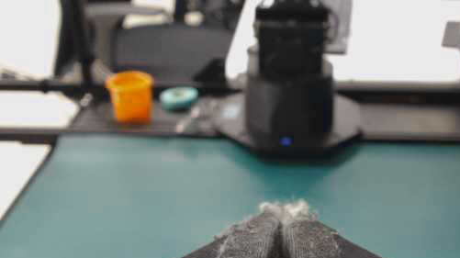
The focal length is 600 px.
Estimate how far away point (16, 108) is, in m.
0.877
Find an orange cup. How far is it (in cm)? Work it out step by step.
Location: (129, 87)
Endpoints: (111, 96), (151, 96)
Apparent span = 151 - 111 = 40 px
Real span: about 5.6 cm
Distance from the camera = focal length * real span / apparent span = 600 * 5.6 / 40 = 84.0 cm
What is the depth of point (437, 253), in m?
0.619
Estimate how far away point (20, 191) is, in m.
0.684
